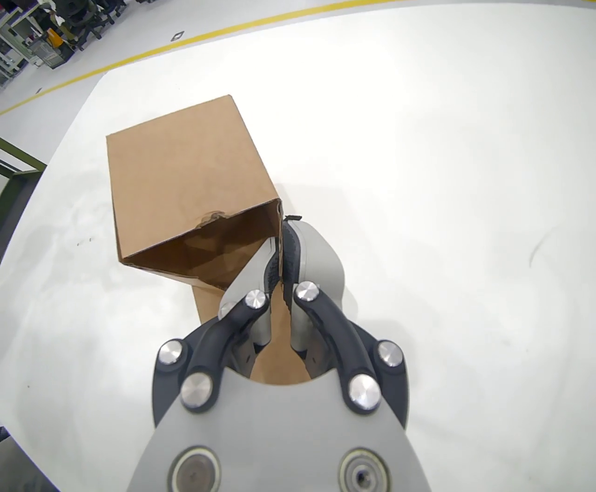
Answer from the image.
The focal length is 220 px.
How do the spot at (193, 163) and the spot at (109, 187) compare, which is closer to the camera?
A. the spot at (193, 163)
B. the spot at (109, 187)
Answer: A
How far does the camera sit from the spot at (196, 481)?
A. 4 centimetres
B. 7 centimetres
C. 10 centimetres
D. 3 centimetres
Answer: A
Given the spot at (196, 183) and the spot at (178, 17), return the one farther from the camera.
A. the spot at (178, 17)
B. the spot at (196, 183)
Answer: A
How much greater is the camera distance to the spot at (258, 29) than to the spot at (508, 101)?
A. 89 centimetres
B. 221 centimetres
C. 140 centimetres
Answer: C
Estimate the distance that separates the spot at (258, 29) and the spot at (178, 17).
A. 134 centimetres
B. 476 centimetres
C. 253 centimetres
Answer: A
